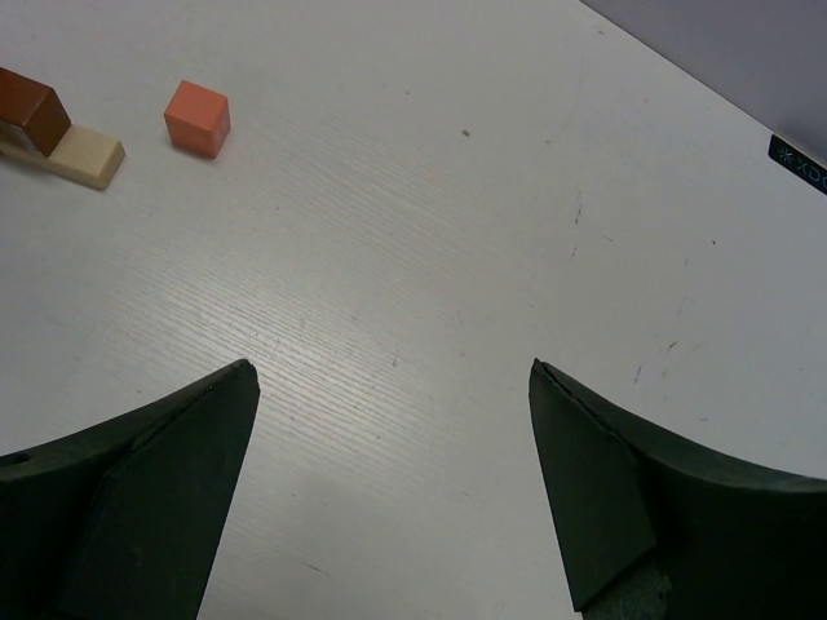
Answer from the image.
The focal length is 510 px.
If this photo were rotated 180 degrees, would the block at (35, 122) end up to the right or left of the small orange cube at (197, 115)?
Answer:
Right.
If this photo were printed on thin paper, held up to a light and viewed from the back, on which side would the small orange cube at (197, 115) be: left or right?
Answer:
Right.
